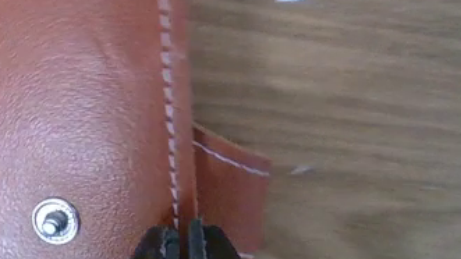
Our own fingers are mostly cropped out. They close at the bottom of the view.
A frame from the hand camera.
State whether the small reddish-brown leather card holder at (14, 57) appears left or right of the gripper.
Left.
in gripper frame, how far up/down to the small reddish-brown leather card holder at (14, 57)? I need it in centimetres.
3.1 cm up.
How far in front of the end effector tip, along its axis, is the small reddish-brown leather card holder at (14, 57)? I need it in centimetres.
1.6 cm.
